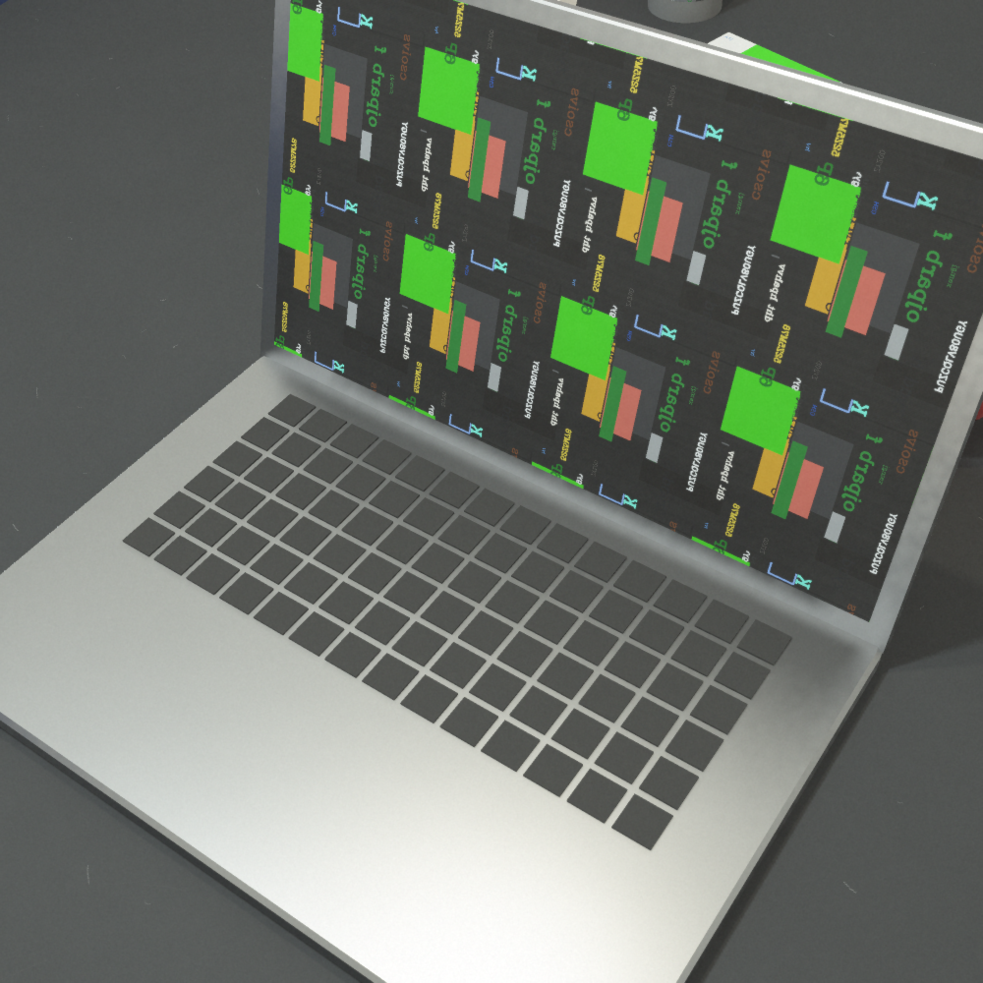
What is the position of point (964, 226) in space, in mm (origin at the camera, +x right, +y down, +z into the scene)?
(157, -88, 438)

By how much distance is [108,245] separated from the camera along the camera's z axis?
2.435 feet

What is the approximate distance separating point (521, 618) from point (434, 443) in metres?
0.11

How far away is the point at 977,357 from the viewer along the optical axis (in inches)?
17.85

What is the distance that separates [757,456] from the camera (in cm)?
51.7

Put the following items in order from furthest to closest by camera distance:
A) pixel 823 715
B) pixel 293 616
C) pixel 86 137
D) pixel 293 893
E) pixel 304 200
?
1. pixel 86 137
2. pixel 304 200
3. pixel 293 616
4. pixel 823 715
5. pixel 293 893

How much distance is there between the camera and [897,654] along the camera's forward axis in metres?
0.53

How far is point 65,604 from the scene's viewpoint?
0.55 meters

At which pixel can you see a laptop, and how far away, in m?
(525, 492), 0.584 m

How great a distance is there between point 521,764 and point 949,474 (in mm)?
188

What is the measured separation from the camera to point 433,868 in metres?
0.46

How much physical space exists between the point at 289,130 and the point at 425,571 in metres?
0.21

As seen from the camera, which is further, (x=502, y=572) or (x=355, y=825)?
(x=502, y=572)

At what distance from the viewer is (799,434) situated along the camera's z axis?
0.50 meters

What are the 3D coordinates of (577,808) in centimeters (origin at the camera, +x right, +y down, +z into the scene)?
(3.1, 11.4, 47.7)

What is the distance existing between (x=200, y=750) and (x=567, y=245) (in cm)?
24.3

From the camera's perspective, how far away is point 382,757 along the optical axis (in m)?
0.49

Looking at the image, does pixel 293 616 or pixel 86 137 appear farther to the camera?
pixel 86 137
